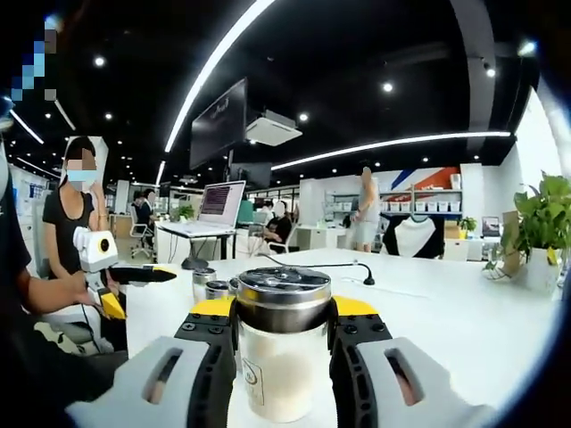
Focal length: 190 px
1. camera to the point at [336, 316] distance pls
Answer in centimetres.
8.3
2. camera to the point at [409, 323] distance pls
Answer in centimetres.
30.9
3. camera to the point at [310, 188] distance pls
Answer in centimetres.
526.0
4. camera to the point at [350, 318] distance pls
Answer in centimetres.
7.8
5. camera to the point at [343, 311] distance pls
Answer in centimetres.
8.3
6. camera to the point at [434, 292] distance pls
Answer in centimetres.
46.6
